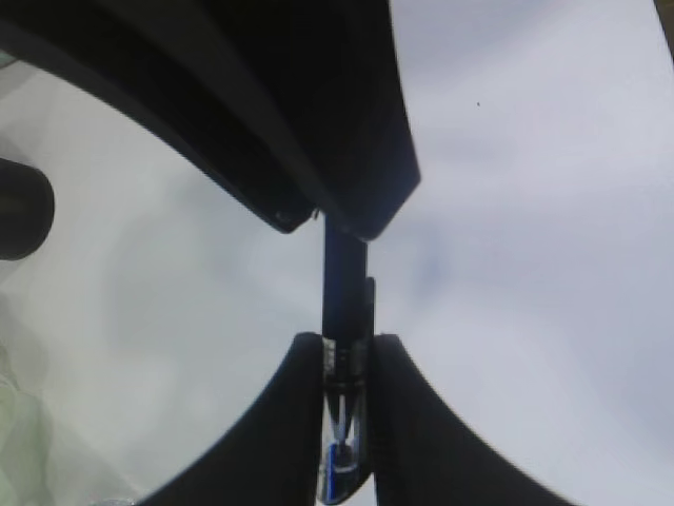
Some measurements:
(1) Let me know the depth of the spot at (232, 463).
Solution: 7.1 centimeters.
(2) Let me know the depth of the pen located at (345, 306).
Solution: 10.6 centimeters.
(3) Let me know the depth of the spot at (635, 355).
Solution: 26.5 centimeters.
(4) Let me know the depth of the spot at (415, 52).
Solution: 32.9 centimeters.
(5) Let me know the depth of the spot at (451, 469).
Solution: 6.9 centimeters.
